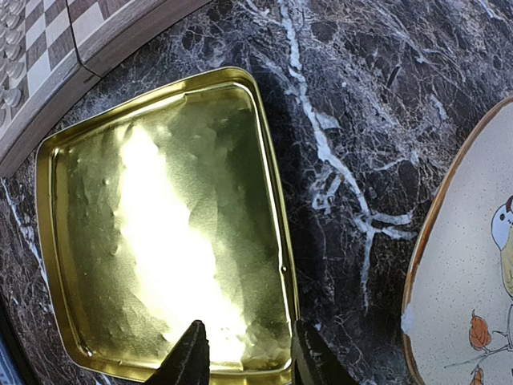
Lining the jaws up with the gold tray at pixel (x=164, y=232) requires a translation of 0.049 m left and 0.002 m up.
The gold tray at pixel (x=164, y=232) lies ahead of the gripper tips, along the gripper axis, by 0.064 m.
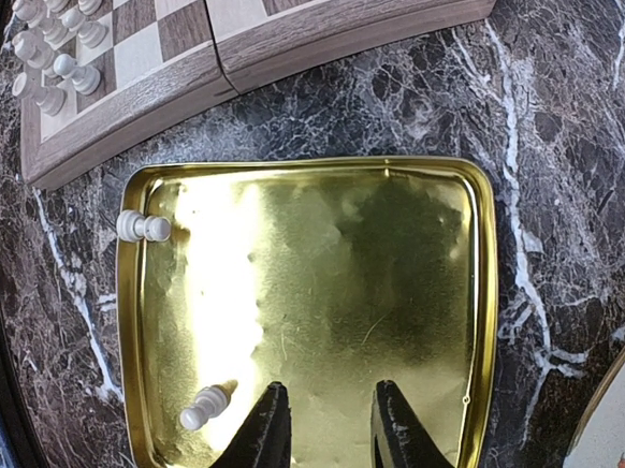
Lining the jaws up with the pawn at pixel (x=85, y=76) requires a translation of 0.129 m left and 0.084 m up.
The gold tray at pixel (x=333, y=277) lies ahead of the gripper tips, along the gripper axis, by 0.070 m.
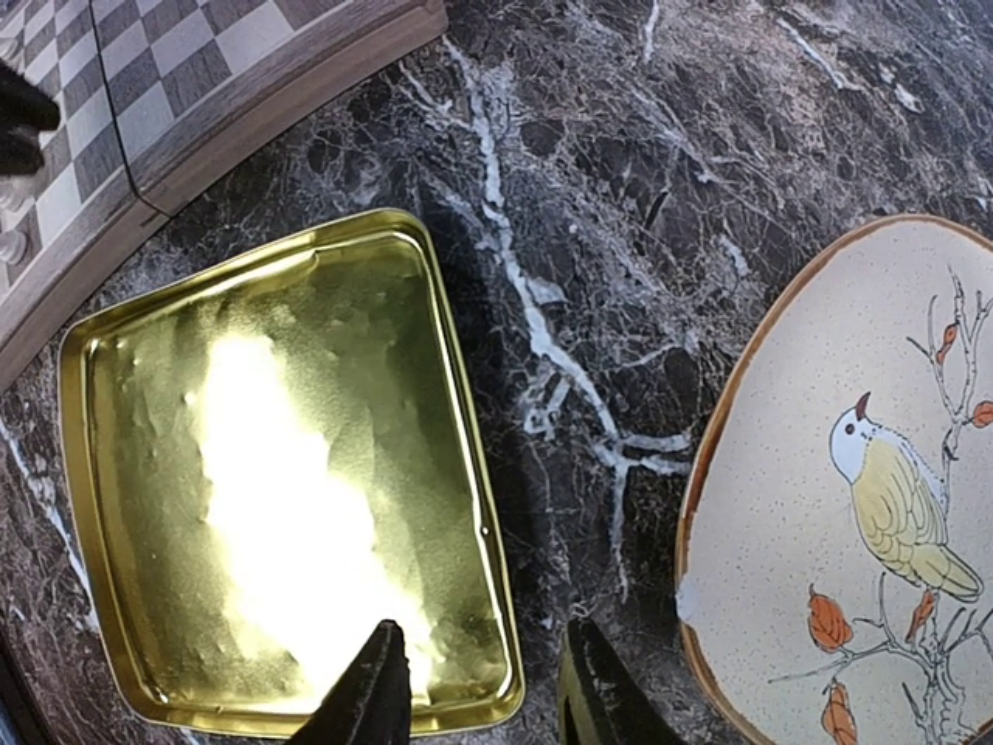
The painted bird at pixel (x=897, y=495) lies ahead of the gripper tips, along the gripper axis, by 0.047 m.
